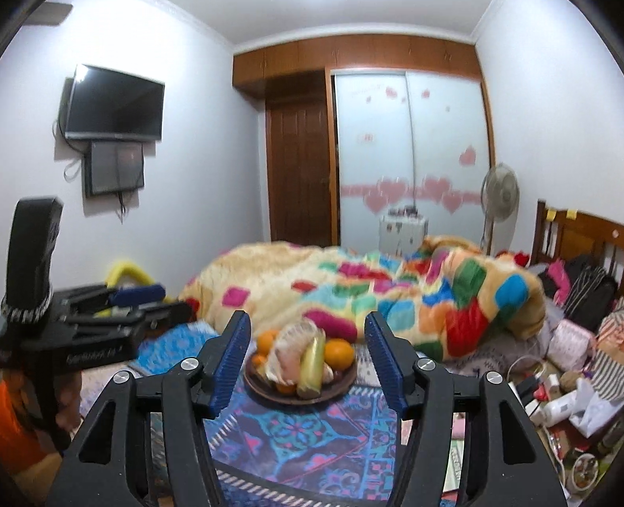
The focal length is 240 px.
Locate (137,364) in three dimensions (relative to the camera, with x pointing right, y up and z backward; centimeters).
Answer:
(-36.6, -23.2, -37.7)

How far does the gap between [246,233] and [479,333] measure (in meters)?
2.544

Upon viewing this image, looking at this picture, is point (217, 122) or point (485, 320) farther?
point (217, 122)

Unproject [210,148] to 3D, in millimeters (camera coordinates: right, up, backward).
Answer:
(-912, 952, -1934)

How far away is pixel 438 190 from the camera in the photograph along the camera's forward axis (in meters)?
1.930

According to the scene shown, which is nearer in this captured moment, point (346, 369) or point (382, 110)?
point (346, 369)

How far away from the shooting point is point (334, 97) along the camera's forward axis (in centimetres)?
194.1

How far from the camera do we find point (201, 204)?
6.239 feet

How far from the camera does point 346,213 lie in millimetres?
2233

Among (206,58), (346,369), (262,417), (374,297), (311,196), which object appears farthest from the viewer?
(311,196)

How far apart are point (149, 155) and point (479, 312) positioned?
6.204ft

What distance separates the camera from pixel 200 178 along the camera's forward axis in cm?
186.4

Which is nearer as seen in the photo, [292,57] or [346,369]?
[346,369]

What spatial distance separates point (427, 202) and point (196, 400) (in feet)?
7.409

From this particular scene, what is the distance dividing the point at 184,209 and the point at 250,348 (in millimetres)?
1584

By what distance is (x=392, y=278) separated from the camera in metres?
1.044

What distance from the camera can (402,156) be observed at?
1.957 metres

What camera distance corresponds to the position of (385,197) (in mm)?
2094

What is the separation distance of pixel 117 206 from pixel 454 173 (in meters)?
2.571

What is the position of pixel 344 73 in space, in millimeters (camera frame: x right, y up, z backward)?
(314, 1707, -1844)

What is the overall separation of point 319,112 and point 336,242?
1.594 meters

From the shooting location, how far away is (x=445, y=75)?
1586 mm

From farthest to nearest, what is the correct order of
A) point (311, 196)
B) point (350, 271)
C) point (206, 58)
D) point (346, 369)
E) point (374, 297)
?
point (311, 196)
point (206, 58)
point (350, 271)
point (374, 297)
point (346, 369)
